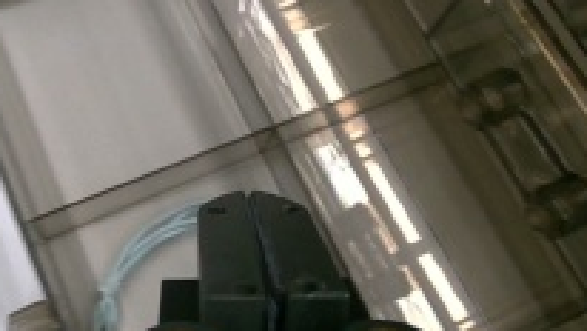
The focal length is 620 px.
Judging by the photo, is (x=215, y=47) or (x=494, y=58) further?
(x=215, y=47)

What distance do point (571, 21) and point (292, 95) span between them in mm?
90

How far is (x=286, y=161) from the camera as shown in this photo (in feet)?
0.58

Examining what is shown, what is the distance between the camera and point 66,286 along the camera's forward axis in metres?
0.15

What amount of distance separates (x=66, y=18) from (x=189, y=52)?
1.48 inches

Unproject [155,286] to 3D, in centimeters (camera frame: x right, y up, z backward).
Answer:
(-3.6, -3.1, -15.6)

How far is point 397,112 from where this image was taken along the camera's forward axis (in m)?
0.19

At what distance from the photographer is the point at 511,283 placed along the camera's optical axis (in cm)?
18.0

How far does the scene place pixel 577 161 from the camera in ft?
0.42

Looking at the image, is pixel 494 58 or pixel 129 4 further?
pixel 129 4

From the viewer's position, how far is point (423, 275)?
0.18 metres

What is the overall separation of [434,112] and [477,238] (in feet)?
0.13

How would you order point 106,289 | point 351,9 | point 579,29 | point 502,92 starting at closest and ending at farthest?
point 579,29 < point 502,92 < point 106,289 < point 351,9

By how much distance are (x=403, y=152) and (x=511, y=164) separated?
0.05 m

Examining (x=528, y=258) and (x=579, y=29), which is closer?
(x=579, y=29)

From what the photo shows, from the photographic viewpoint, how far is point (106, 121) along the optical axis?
0.17 metres

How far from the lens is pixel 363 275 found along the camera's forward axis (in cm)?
17.1

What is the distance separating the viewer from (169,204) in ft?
0.54

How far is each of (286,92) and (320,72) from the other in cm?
1.3

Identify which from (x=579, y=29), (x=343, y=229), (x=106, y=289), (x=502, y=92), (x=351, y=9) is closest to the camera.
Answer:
(x=579, y=29)

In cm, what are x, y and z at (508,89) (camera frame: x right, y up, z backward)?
(4.2, 1.5, -13.2)

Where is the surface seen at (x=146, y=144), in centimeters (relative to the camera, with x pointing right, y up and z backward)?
(-4.1, 0.6, -16.9)

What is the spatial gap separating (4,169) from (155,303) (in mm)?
54
